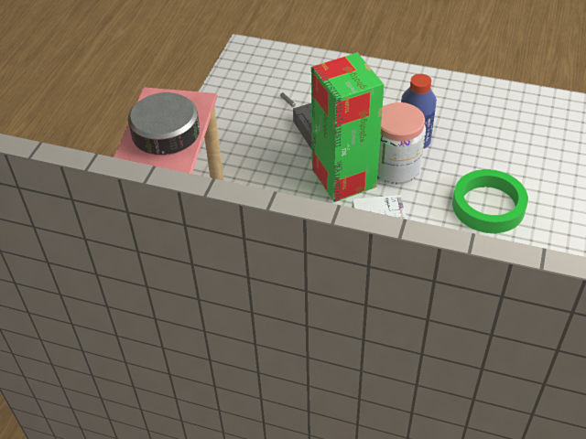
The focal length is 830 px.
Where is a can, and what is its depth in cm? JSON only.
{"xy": [164, 123], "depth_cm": 99.6}
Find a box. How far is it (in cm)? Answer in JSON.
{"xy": [346, 125], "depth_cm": 109.0}
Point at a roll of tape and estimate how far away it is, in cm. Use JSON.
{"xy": [486, 219], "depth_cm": 113.1}
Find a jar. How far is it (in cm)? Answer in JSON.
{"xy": [400, 143], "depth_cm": 114.8}
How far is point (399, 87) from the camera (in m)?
1.359
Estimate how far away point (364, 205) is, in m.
1.149
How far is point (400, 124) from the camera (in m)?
1.148
